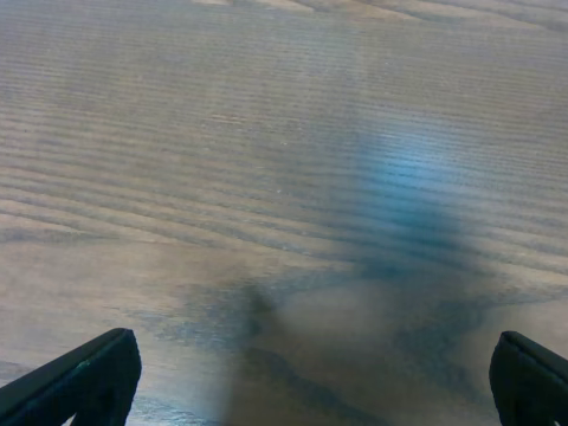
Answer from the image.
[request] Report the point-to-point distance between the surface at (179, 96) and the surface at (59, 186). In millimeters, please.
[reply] 86 mm
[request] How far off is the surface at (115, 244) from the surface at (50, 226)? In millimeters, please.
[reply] 38 mm
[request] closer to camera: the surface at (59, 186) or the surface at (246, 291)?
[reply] the surface at (246, 291)
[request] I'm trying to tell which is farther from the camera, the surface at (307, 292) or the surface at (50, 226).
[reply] the surface at (50, 226)
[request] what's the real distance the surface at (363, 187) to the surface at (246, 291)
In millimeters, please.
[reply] 82 mm
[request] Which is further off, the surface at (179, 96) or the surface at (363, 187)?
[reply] the surface at (179, 96)
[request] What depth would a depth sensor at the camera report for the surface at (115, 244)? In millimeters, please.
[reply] 201 mm
